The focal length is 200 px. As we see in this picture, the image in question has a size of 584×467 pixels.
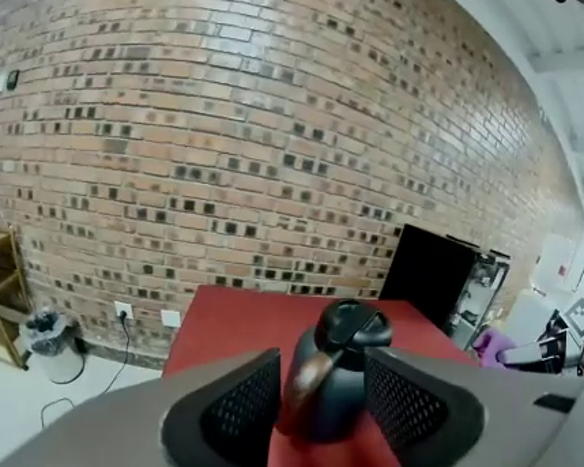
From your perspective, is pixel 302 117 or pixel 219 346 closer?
pixel 219 346

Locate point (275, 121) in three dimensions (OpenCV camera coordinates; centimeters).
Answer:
(-6.7, -41.2, 71.1)

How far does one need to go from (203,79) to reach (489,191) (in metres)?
1.685

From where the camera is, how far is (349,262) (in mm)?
937

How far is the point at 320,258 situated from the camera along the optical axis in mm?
904

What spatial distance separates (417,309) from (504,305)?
6.856 feet

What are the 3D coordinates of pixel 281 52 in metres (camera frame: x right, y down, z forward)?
(-0.059, -0.678, 0.630)

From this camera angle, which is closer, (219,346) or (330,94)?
(219,346)

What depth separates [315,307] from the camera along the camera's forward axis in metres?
0.614

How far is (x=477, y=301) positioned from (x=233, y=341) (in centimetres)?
91.4

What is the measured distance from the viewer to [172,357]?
0.334 metres

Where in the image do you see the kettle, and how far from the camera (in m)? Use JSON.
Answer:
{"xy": [346, 334], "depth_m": 0.206}

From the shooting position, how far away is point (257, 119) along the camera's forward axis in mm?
699

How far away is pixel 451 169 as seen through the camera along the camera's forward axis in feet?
2.915

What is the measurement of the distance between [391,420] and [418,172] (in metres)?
1.051

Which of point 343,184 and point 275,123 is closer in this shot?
point 275,123

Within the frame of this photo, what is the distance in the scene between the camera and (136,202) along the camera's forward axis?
0.706 meters

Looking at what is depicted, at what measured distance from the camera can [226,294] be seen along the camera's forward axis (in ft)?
1.895
